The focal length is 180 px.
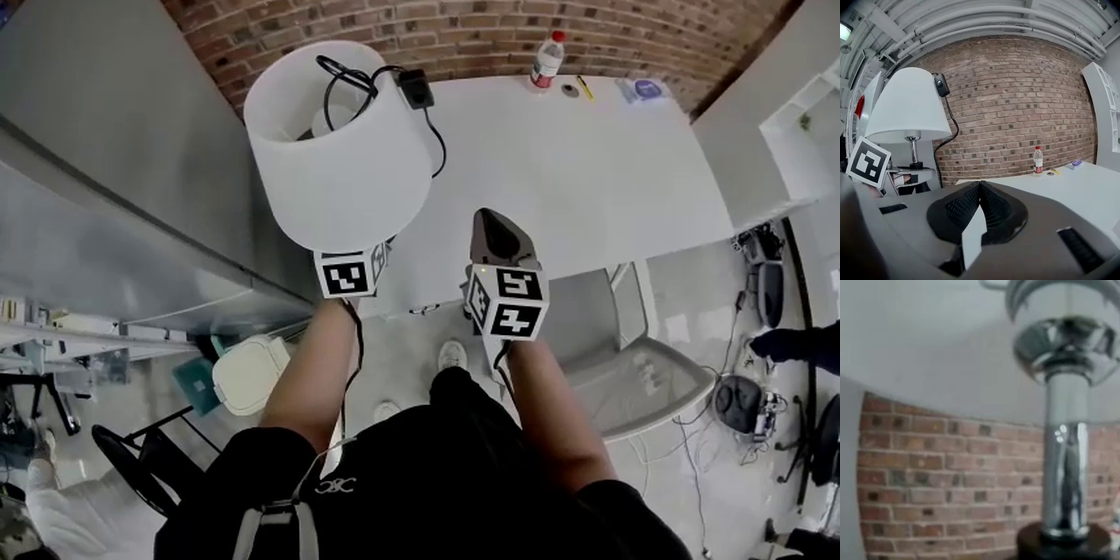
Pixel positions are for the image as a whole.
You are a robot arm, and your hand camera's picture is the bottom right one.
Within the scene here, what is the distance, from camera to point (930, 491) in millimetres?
594

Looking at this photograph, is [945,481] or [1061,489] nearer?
[1061,489]

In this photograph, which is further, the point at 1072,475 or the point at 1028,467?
the point at 1028,467

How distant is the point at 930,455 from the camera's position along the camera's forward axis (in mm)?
615

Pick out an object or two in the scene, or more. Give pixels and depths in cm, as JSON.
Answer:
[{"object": "polished chrome stem", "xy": [1066, 477], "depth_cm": 6.2}, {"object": "black collar", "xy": [1063, 538], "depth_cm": 5.5}]

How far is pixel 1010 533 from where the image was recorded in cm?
58.3

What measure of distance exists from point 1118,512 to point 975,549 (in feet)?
1.80

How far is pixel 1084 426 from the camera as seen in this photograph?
0.07 metres

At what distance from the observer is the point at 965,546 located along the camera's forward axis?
56.3cm

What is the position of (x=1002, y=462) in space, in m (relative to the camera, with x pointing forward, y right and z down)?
(0.632, 0.075, 0.150)

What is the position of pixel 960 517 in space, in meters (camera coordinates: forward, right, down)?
(0.583, -0.088, 0.327)

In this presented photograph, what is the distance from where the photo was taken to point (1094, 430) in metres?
0.69

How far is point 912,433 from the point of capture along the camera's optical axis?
0.62 meters

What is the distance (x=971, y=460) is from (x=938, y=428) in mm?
152

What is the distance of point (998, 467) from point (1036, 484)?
16.4 cm

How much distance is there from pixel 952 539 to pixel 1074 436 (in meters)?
0.66

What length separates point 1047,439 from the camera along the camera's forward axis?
0.07 m
